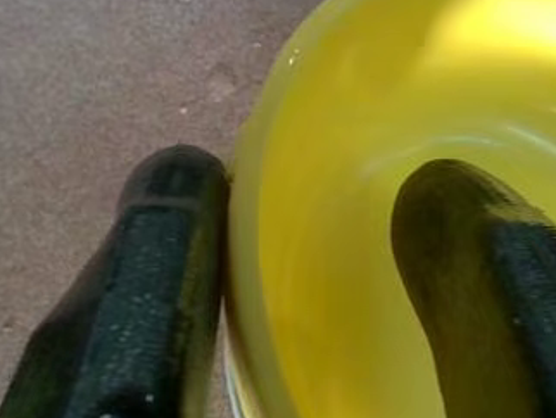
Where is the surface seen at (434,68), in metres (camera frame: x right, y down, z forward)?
(0.030, -0.027, 0.132)

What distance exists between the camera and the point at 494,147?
14.6 cm

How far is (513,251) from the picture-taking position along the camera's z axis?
7.2cm

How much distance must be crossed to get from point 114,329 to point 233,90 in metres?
0.111

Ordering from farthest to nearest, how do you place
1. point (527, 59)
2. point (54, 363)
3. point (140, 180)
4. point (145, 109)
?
point (145, 109)
point (527, 59)
point (140, 180)
point (54, 363)

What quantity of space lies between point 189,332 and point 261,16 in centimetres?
12.6

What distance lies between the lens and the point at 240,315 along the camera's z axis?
0.079 meters

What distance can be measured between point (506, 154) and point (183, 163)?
0.083m

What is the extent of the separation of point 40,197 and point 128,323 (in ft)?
0.324

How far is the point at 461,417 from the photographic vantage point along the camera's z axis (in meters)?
0.081

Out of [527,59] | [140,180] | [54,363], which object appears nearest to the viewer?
[54,363]

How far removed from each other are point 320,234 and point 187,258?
5.8cm

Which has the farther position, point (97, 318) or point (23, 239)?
point (23, 239)

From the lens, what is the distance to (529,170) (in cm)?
14.8

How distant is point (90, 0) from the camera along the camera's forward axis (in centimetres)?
17.3

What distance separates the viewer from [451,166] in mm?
100

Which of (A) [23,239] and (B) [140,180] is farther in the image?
(A) [23,239]

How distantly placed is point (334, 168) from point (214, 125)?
0.148ft

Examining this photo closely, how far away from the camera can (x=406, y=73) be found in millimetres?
129

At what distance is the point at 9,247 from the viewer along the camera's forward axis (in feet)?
0.489

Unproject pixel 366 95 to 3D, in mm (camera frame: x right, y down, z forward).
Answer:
(16, -21, 125)

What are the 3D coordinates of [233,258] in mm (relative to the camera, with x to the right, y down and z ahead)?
(-5, 6, 82)

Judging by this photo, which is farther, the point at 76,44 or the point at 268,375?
the point at 76,44
